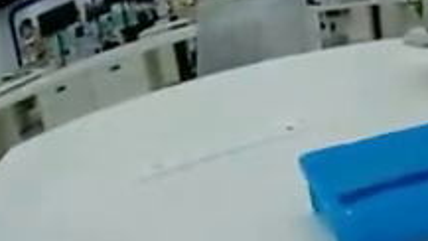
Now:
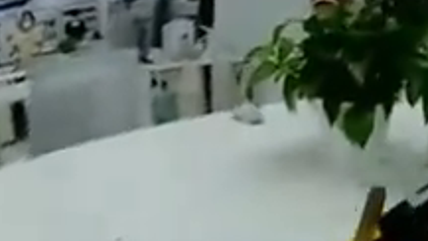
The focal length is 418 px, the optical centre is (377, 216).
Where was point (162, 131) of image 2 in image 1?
[333, 51]
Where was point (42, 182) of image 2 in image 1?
[214, 91]
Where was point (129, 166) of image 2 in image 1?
[301, 77]
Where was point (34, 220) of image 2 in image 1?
[206, 117]
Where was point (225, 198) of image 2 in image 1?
[397, 99]
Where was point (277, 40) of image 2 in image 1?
out of view
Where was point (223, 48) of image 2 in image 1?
out of view
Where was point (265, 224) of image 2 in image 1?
out of view
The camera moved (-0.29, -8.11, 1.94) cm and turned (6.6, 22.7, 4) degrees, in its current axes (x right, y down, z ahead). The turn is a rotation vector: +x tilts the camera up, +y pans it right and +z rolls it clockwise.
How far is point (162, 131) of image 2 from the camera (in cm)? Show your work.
Same point in image 1: (333, 51)
Lens distortion: too large to triangulate
Depth by eye ~ 93.7 cm
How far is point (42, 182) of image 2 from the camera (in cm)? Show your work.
Same point in image 1: (214, 91)
Lens distortion: too large to triangulate
Depth by eye ~ 62.7 cm
